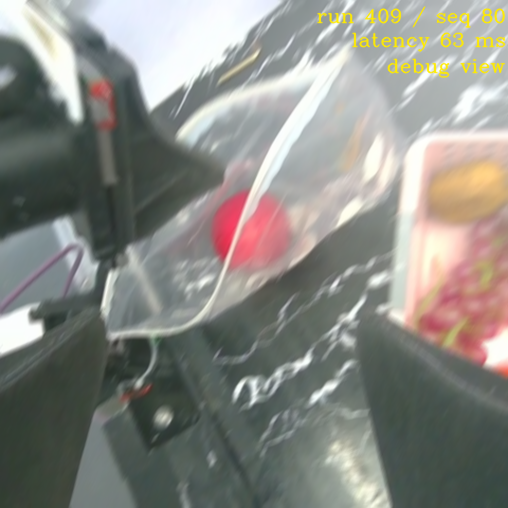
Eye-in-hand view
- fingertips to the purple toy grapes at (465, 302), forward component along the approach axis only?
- around 119 mm
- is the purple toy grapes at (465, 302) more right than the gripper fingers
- yes
